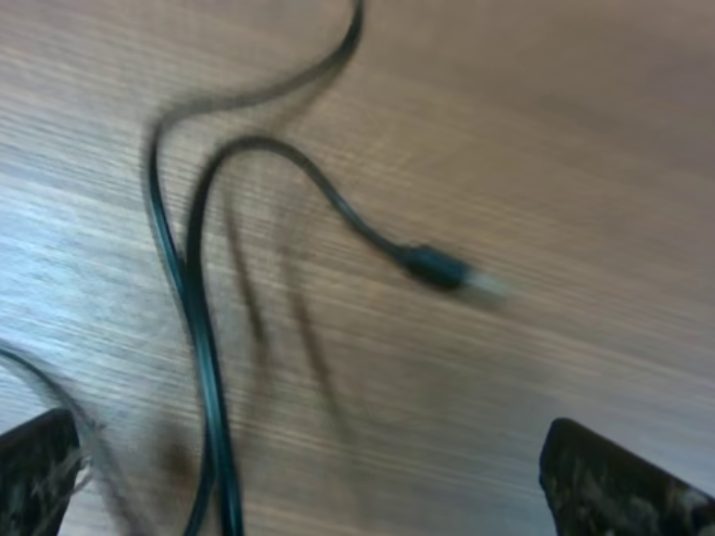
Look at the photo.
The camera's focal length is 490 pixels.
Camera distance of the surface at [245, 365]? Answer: Roughly 14.2 centimeters
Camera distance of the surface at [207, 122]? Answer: Roughly 15.5 centimeters
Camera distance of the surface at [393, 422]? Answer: Roughly 14.9 centimeters
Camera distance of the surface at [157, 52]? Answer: Roughly 15.6 centimeters
